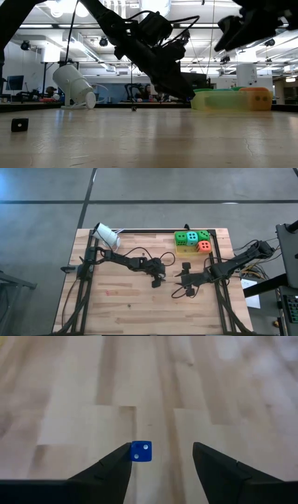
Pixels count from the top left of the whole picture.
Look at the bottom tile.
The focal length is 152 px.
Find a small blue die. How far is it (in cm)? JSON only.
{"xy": [141, 451], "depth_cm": 9.7}
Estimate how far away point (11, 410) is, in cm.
14.1
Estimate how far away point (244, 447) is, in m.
0.165
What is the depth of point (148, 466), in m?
0.139
